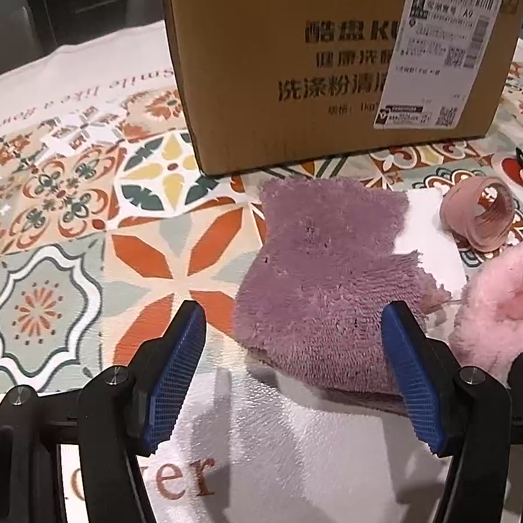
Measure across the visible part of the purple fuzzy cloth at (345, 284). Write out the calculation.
Real size ≈ 6.8 cm
Endpoints: (252, 263), (421, 302)
Size in the image = √((421 − 252)² + (302 − 263)²) = 173 px
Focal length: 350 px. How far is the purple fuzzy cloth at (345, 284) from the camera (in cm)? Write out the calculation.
Distance = focal length × real size ÷ size in the image = 350 × 6.8 ÷ 173 = 13.8 cm
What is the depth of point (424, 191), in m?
0.211
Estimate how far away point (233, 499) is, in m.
0.104
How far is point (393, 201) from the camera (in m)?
0.198
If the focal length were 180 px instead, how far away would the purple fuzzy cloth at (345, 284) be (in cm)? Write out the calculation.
Distance = focal length × real size ÷ size in the image = 180 × 6.8 ÷ 173 = 7.1 cm
